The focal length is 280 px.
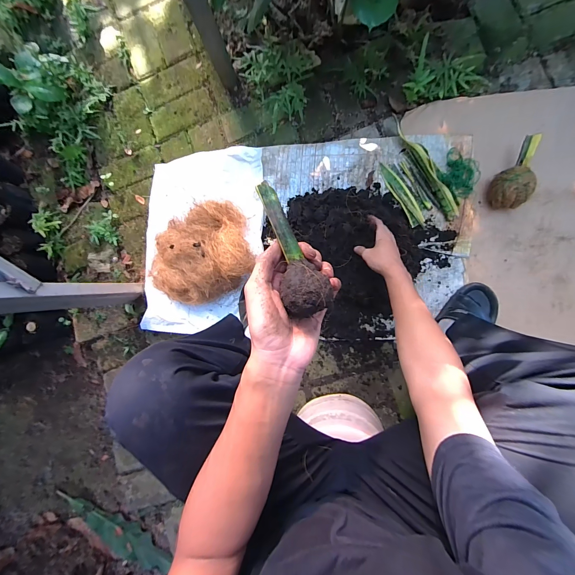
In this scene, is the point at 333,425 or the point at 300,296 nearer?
the point at 300,296

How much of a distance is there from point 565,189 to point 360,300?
567mm

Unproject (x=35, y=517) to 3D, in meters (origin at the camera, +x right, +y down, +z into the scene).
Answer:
(-0.872, 0.797, 0.962)

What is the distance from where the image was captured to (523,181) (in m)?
0.632

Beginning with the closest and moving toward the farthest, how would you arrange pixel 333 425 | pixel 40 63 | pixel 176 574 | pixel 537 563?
pixel 537 563, pixel 176 574, pixel 333 425, pixel 40 63

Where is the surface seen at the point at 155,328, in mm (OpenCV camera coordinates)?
(-389, 121, 819)

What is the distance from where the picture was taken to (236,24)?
820 mm

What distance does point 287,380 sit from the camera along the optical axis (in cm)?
26.0

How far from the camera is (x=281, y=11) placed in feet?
2.700

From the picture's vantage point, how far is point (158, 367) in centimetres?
30.1

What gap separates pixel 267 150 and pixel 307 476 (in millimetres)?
777

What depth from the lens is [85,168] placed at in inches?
35.28

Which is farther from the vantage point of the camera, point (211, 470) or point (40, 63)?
point (40, 63)

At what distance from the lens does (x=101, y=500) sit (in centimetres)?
90.2

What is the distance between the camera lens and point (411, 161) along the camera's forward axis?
72.6 cm

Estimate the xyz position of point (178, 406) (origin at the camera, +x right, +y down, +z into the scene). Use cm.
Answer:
(-11.2, 12.3, 28.6)

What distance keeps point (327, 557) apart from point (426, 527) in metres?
0.160

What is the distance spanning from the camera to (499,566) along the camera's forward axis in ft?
0.666

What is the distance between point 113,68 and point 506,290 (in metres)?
1.324

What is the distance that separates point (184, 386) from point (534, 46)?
1.121 meters

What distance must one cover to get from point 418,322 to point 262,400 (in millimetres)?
306

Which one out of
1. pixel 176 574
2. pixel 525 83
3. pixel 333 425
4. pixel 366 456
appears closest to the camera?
pixel 176 574
